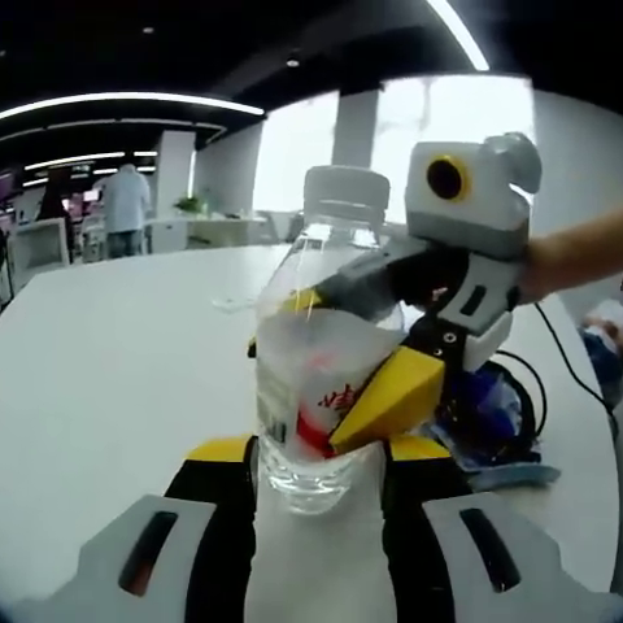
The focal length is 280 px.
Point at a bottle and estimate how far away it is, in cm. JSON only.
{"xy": [318, 353], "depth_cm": 8.9}
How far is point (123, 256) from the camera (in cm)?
213.1
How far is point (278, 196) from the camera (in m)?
3.809
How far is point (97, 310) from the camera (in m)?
0.351
